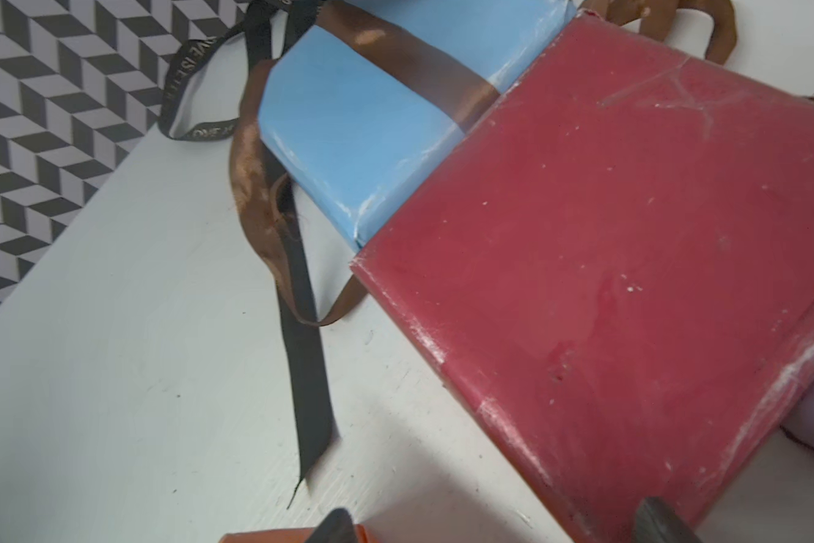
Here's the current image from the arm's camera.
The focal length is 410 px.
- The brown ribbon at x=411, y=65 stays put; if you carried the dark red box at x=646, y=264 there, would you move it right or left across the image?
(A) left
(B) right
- A
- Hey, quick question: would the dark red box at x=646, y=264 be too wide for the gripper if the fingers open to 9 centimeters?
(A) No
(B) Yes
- B
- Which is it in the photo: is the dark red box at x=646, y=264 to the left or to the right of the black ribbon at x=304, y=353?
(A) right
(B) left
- A
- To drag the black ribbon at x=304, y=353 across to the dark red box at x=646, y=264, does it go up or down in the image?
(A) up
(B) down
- A
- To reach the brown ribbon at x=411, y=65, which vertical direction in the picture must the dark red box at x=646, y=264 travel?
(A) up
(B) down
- A
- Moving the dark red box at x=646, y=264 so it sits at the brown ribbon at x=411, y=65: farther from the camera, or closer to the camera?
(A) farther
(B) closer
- A
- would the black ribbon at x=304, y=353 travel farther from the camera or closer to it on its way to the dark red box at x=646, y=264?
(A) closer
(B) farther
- A
